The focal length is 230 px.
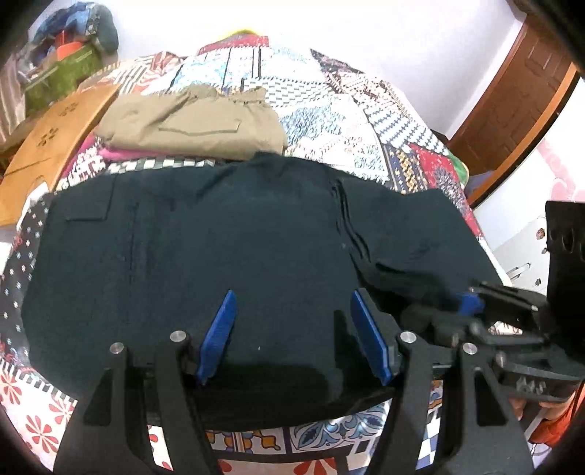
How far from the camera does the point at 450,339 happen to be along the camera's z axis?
3.45 inches

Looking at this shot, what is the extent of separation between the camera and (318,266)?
0.542 ft

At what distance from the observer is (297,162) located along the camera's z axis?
0.23m

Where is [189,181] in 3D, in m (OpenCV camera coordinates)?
(-0.095, -0.051, 0.186)

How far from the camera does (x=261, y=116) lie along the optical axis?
304mm

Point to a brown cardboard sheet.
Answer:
(48, 146)

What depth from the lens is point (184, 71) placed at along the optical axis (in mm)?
412

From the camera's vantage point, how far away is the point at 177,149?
25.0 cm

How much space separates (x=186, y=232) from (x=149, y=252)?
1.32 inches

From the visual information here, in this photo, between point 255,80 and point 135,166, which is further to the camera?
point 255,80

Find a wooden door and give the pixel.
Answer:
[512,102]

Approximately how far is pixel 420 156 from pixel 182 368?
456 mm

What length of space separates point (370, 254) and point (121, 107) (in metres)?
0.45

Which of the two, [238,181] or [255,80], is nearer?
[238,181]

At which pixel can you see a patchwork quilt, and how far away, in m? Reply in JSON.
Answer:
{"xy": [329, 110], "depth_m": 0.347}

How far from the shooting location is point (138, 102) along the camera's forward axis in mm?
274

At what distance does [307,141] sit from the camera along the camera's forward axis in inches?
11.47

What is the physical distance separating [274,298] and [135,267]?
105 mm

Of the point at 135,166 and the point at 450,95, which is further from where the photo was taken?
the point at 450,95

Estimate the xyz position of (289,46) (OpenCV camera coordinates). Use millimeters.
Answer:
(-13, -610, 531)
